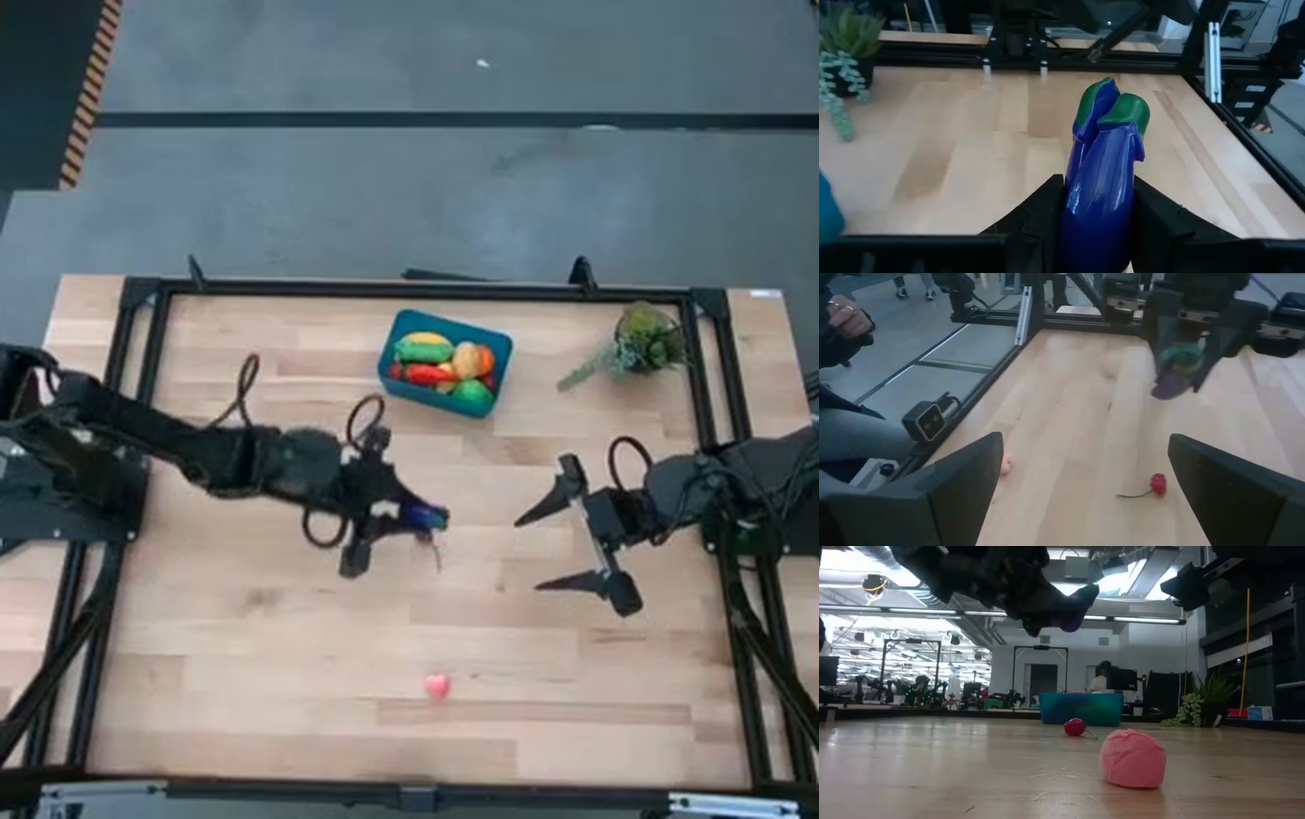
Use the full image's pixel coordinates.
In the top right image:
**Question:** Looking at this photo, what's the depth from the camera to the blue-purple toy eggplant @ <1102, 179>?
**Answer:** 7.9 cm.

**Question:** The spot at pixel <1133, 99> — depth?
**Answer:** 9.7 cm.

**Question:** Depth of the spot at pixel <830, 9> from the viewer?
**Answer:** 35.8 cm.

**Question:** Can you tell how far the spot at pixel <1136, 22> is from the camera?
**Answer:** 47.8 cm.

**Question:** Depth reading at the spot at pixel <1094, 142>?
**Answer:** 8.8 cm.

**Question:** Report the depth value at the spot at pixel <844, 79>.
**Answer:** 36.7 cm.

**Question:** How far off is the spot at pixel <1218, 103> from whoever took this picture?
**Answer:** 47.7 cm.

